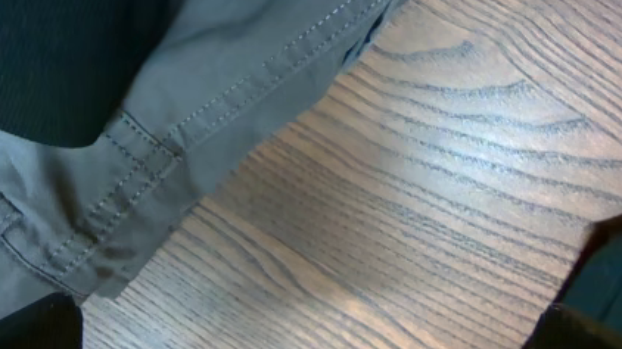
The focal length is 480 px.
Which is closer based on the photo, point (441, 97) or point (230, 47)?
point (230, 47)

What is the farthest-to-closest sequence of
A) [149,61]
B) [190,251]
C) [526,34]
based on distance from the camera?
[190,251] > [526,34] > [149,61]

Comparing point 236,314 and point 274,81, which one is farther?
point 236,314

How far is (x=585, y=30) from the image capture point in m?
0.204

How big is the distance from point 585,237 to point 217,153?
0.553ft

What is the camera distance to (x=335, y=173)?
0.218 metres

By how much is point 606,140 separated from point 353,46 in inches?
5.11

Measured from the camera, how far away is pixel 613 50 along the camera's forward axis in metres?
0.205

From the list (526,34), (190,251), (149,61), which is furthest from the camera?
(190,251)

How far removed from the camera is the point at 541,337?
0.095 meters

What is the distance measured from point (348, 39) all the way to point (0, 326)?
12.4cm

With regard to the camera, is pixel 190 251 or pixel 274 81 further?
pixel 190 251

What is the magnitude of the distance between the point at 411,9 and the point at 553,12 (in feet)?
0.201

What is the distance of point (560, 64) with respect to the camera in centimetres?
20.6

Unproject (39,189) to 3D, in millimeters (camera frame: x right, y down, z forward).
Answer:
(-86, 5, 151)

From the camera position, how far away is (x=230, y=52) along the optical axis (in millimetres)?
153

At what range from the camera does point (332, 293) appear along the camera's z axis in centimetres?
22.6

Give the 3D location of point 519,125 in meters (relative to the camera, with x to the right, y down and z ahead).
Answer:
(0.093, -0.022, 0.211)

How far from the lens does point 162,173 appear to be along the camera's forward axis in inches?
6.44

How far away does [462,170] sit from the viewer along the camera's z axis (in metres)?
0.215

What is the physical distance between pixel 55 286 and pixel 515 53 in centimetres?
20.1

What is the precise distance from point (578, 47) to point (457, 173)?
0.247ft

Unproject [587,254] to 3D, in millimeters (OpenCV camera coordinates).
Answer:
(126, 36, 218)
